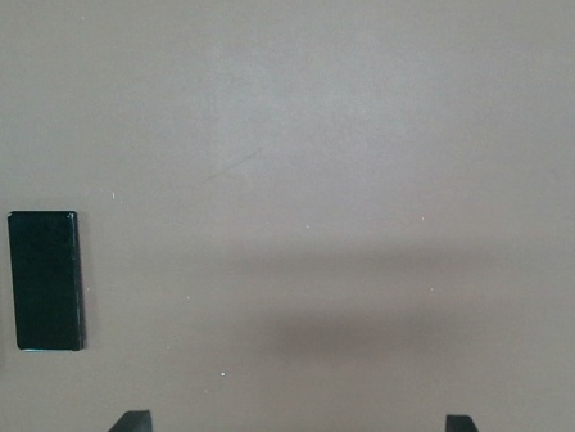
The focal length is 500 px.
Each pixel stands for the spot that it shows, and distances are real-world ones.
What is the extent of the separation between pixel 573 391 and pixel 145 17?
2.080 ft

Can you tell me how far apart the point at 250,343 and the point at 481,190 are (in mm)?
311

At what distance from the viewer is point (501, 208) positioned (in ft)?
1.740

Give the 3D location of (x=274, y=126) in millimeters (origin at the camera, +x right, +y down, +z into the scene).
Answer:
(-13, -95, 546)

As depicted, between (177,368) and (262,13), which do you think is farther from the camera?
(177,368)

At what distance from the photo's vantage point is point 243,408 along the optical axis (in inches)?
22.65

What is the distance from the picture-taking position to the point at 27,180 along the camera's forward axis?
0.575 m

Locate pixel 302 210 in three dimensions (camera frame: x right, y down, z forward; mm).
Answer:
(17, -6, 550)

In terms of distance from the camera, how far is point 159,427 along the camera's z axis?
58.6cm

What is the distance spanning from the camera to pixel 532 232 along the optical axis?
20.84 inches

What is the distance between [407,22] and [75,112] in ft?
1.208

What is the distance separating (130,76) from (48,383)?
363 mm

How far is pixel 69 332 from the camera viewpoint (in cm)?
57.7

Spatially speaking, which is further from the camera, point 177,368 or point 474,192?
point 177,368

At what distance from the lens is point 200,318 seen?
1.873ft

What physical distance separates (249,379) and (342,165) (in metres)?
0.267

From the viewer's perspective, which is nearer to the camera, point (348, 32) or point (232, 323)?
point (348, 32)

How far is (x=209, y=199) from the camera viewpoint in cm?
55.9

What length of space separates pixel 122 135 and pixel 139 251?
0.127 meters

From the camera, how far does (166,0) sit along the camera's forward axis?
546 millimetres

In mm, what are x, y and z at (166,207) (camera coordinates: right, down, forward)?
(-132, -8, 564)
